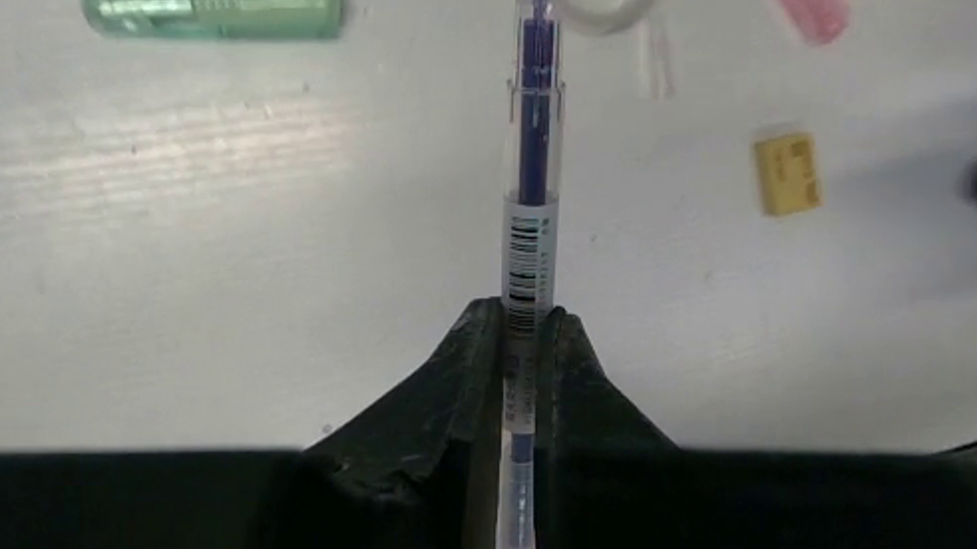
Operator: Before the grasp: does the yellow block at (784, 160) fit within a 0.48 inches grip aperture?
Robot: no
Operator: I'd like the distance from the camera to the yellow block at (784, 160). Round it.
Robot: 0.33 meters
